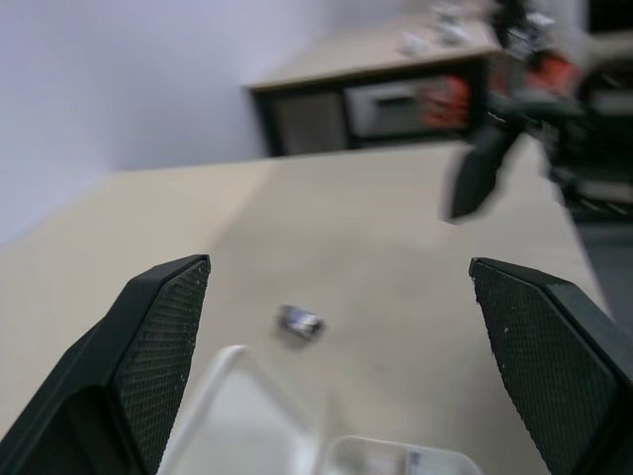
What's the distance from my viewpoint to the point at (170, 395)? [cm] The point at (170, 395) sits about 7.4 cm away.
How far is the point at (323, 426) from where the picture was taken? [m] The camera is 0.255 m from the point at (323, 426).
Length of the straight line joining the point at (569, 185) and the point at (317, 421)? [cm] Approximately 20.5 cm.
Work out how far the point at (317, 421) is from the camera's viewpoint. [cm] About 25.9 cm from the camera.
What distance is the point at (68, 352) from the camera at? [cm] I'd estimate 6.0 cm.
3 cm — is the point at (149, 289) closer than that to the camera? No.
